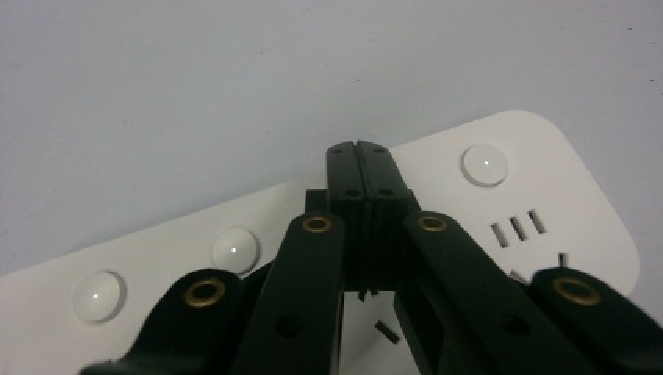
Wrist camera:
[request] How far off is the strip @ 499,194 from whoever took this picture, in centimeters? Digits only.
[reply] 10.8
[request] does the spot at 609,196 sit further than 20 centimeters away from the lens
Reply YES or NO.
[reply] NO
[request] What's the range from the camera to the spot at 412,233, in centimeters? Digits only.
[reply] 7.2
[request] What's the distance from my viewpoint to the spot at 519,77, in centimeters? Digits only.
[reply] 16.2
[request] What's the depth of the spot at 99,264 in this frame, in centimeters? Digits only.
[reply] 10.5
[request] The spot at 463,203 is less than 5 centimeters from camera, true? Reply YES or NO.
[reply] NO
